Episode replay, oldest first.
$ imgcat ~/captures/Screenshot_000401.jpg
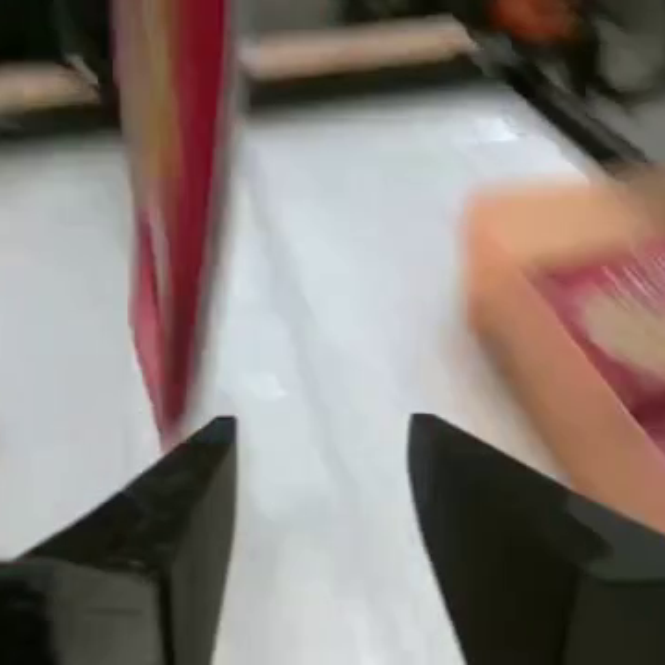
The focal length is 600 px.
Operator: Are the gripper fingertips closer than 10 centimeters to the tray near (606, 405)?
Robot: no
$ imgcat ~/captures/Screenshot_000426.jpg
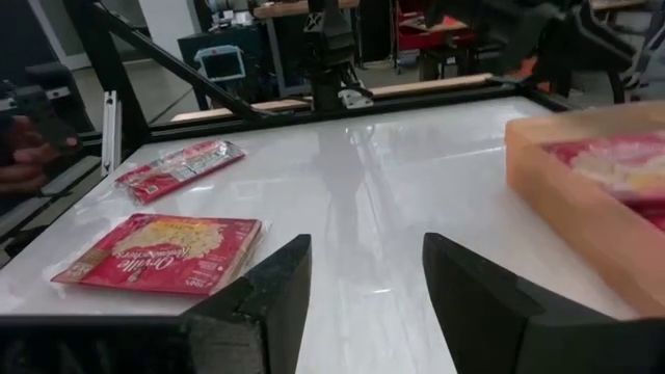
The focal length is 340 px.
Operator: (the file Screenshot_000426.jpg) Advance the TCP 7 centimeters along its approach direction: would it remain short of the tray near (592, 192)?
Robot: yes
